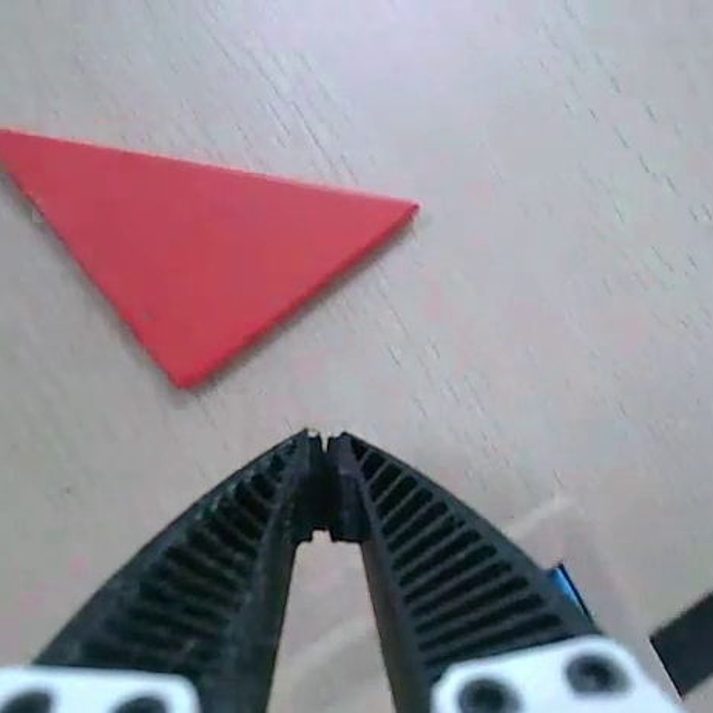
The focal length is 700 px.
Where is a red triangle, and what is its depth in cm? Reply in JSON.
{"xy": [198, 255], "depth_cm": 16.4}
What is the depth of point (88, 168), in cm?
16.1
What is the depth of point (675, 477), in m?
0.179
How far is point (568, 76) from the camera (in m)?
0.176
